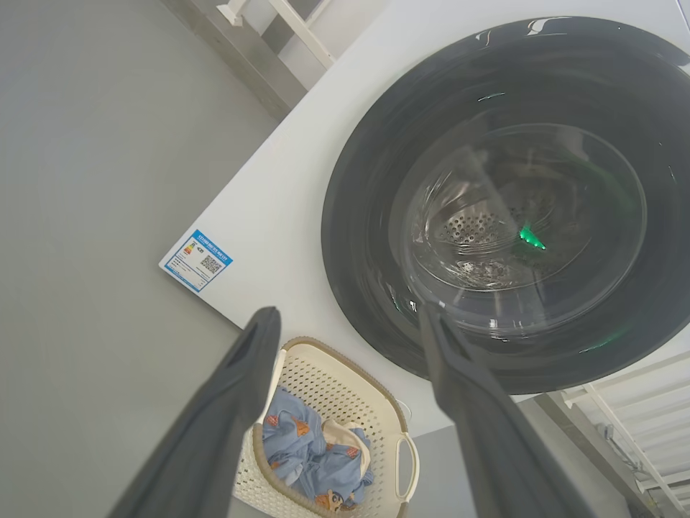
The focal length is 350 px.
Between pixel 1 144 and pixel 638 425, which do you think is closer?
pixel 1 144

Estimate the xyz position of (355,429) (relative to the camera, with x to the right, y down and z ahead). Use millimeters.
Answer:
(18, 294, 620)

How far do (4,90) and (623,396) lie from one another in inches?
82.67

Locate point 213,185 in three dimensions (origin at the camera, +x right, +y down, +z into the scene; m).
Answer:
(-0.281, -0.158, 0.765)

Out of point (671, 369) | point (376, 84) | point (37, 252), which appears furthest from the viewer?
point (671, 369)

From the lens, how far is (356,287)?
470 millimetres

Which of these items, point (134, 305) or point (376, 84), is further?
point (134, 305)

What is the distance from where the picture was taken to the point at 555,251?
46.7 cm

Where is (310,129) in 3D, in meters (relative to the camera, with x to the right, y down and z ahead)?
(-0.038, -0.143, 0.391)

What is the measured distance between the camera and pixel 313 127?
1.275ft

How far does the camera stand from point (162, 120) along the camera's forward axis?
771 mm

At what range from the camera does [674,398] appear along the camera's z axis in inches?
54.37

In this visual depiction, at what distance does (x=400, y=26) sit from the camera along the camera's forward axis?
12.62 inches

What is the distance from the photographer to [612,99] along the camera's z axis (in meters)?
0.315

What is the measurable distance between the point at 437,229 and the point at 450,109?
179 millimetres

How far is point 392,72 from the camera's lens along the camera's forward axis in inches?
13.51

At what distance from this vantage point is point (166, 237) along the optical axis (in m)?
0.618

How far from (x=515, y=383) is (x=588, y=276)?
7.11 inches

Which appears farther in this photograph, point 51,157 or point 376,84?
point 51,157

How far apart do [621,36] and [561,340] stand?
366mm

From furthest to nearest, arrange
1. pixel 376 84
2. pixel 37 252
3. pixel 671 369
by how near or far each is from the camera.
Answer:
pixel 671 369 > pixel 37 252 > pixel 376 84

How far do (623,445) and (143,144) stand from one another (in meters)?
2.170

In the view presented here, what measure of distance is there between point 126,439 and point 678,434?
2098mm
